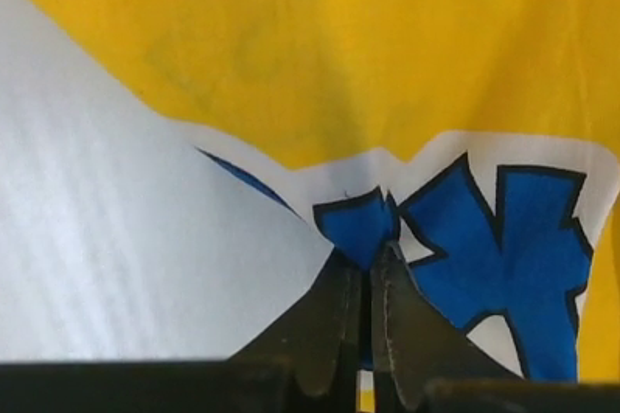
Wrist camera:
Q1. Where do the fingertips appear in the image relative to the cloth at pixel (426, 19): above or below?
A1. below

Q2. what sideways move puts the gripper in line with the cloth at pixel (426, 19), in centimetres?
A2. 1.3 centimetres right

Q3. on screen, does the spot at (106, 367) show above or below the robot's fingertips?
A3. below

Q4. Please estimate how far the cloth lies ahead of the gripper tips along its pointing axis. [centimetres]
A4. around 3.2 centimetres

